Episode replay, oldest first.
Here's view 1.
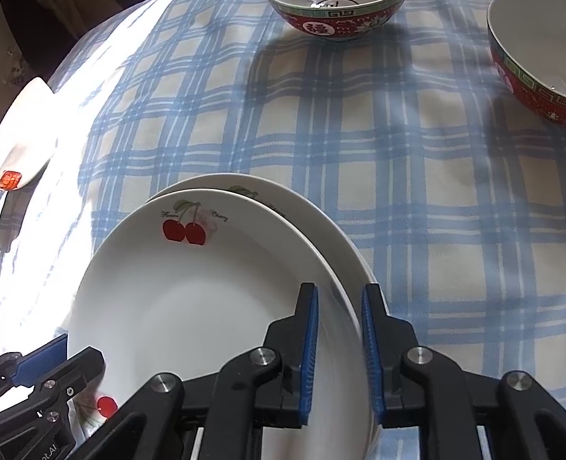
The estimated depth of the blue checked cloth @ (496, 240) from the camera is 13.9 centimeters.
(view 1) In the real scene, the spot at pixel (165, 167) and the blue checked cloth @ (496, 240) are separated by 22.1 centimeters, point to point.
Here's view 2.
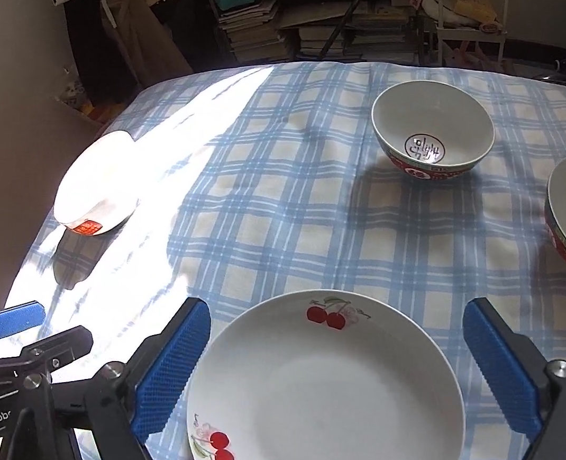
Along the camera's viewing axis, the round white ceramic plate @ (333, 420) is 20.4 centimeters out.
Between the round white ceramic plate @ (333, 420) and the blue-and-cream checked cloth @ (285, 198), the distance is 20.3 centimeters.
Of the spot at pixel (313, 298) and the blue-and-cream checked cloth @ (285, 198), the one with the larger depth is the blue-and-cream checked cloth @ (285, 198).
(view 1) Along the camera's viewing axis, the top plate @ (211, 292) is 16.6 centimeters out.
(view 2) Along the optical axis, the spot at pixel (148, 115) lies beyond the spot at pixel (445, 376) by 33.3 centimeters.
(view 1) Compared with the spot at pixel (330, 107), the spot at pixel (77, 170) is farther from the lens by 7.6 centimeters.
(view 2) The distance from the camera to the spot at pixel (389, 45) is 92.7 centimeters.
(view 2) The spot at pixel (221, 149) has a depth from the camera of 38.9 centimeters.
